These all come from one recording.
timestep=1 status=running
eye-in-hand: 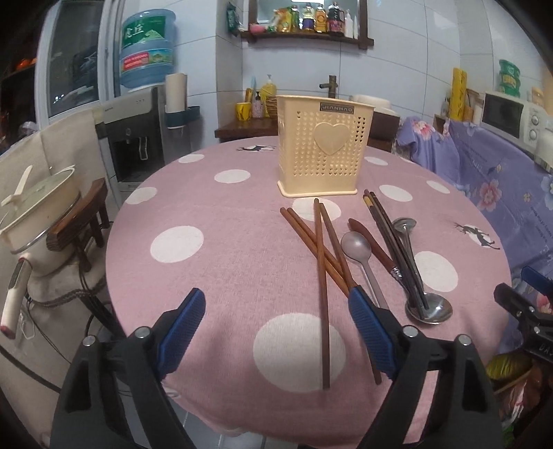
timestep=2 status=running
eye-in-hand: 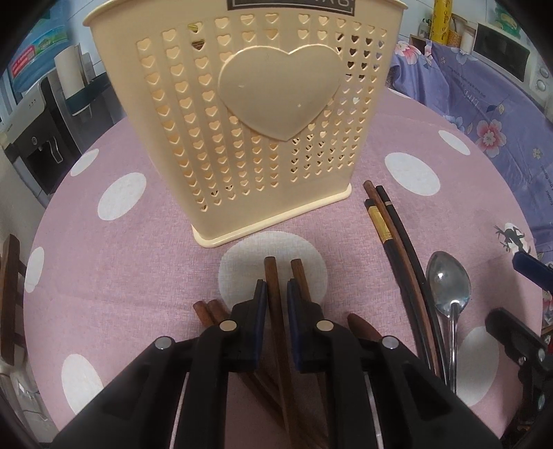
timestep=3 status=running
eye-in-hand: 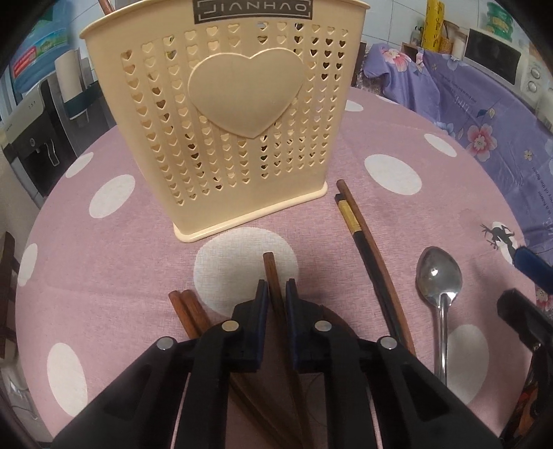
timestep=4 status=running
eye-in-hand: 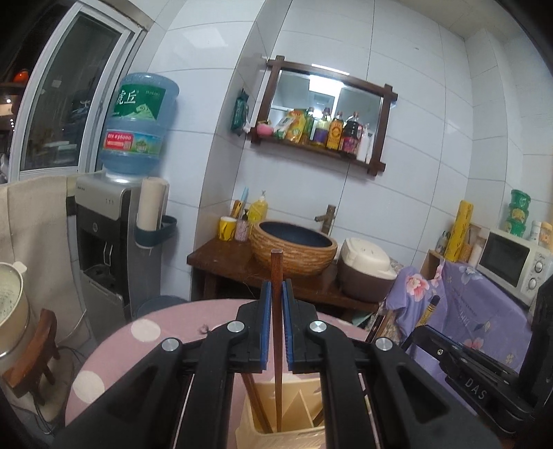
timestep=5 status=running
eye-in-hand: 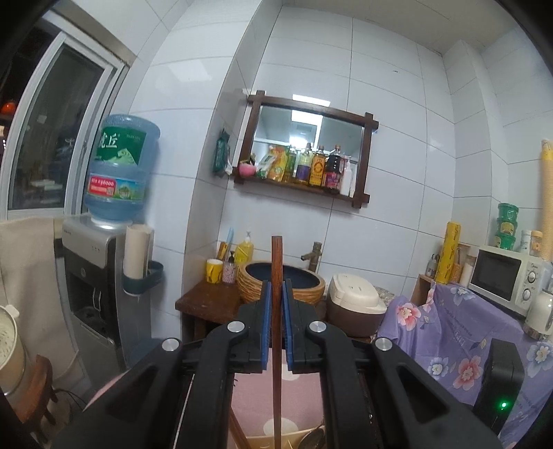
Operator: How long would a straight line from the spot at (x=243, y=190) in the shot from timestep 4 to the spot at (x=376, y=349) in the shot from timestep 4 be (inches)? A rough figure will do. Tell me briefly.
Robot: Roughly 44 in in a straight line.
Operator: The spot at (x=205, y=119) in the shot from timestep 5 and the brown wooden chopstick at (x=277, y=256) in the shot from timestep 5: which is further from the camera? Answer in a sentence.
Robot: I think the spot at (x=205, y=119) in the shot from timestep 5.
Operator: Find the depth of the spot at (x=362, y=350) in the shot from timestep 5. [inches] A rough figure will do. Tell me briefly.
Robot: About 3 in from the camera.
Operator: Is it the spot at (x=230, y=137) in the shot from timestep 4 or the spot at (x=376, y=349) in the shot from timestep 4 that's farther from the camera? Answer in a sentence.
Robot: The spot at (x=230, y=137) in the shot from timestep 4 is deeper.
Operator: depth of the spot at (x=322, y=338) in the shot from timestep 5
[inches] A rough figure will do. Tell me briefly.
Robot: About 3 in from the camera.
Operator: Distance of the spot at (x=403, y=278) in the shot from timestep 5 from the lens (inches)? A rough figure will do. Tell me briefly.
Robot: About 46 in.
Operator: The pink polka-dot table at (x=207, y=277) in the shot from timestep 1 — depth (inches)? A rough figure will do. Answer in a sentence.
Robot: It's about 8 in away.
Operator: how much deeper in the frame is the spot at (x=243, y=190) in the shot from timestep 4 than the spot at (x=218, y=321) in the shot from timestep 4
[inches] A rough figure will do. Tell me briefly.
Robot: Something like 25 in.
